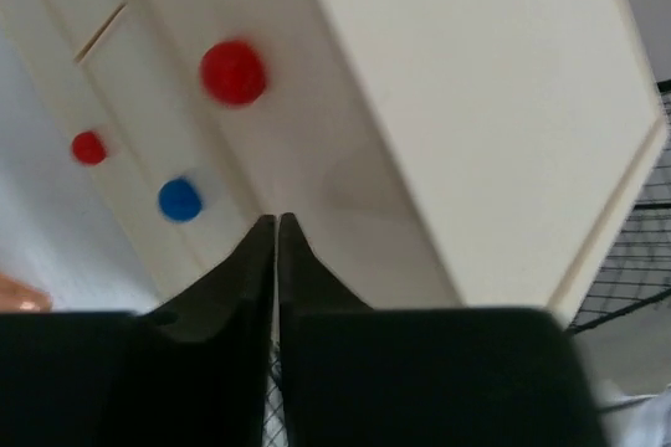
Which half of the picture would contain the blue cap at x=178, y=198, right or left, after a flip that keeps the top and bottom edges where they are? right
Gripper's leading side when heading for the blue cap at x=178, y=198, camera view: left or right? left
